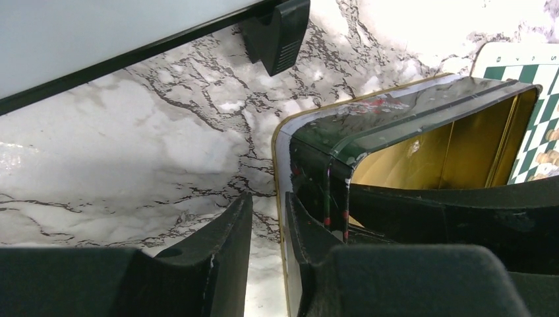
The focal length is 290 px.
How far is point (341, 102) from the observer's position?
168mm

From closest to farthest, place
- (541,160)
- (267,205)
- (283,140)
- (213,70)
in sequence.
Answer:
1. (213,70)
2. (283,140)
3. (267,205)
4. (541,160)

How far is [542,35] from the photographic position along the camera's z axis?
0.277 meters

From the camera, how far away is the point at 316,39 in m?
0.143

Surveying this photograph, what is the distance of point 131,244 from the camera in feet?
0.428

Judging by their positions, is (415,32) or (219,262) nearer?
(219,262)

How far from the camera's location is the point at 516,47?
25.6 cm

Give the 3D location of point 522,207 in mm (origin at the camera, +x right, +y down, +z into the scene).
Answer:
(107, 20, 126)

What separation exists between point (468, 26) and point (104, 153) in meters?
0.248

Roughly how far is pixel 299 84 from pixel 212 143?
2.12 inches

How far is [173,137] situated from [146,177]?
0.070 ft

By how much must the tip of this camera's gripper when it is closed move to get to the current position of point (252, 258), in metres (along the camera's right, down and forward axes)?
(-0.011, 0.040, 0.026)

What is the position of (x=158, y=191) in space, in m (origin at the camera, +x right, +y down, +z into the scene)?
(-0.056, 0.013, 0.128)

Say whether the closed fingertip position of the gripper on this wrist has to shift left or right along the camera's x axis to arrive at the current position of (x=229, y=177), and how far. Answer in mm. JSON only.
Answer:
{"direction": "left", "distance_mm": 20}

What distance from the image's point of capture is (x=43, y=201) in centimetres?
10.5

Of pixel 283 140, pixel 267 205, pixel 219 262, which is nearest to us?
pixel 219 262

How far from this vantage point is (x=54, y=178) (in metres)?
0.105

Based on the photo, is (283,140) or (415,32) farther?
(415,32)

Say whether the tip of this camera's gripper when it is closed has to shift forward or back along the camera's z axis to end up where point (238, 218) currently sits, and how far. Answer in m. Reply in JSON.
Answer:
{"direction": "back", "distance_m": 0.045}

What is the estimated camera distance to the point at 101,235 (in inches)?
4.77

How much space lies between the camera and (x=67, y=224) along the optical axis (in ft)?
0.370

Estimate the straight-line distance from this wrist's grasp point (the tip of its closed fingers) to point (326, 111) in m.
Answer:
0.056

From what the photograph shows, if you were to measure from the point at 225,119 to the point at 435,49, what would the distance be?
6.24 inches

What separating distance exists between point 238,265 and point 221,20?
0.083 meters

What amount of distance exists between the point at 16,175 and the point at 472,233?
7.71 inches

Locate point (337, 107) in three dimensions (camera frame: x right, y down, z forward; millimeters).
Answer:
(30, -30, 158)

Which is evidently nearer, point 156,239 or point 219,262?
point 219,262
